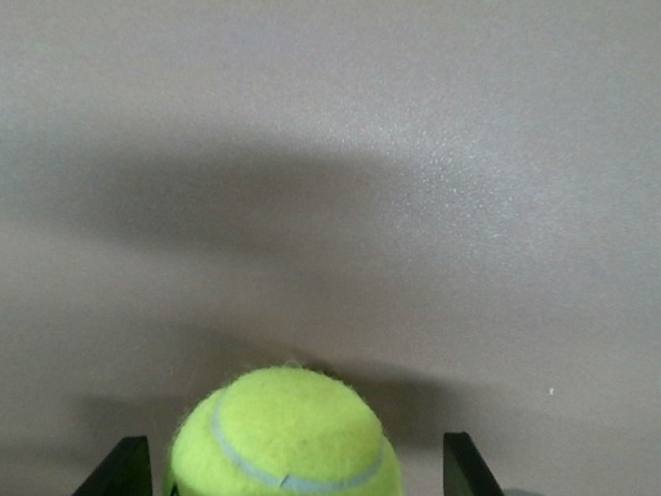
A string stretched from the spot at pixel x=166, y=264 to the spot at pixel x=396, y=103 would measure 9.1 cm.
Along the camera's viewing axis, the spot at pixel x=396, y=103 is 15.9 cm out.
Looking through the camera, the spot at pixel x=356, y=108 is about 16.0 cm away.
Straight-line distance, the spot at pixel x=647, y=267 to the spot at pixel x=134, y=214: 17.1 cm.
